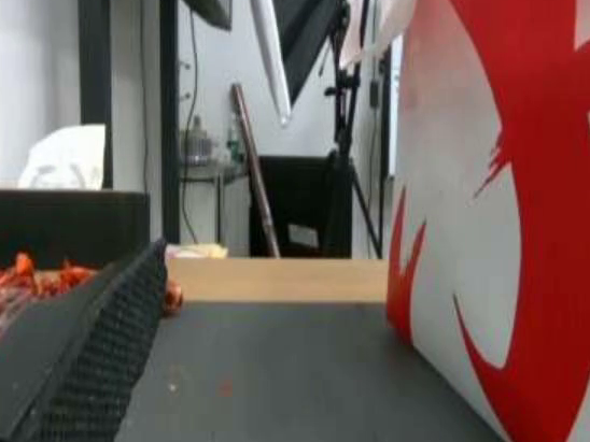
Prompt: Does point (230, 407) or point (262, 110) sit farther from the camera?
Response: Point (262, 110).

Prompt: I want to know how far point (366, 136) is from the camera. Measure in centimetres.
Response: 257.8 centimetres.

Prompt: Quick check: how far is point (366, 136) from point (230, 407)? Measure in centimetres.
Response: 231.7 centimetres.

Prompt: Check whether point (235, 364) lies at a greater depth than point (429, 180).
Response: Yes.

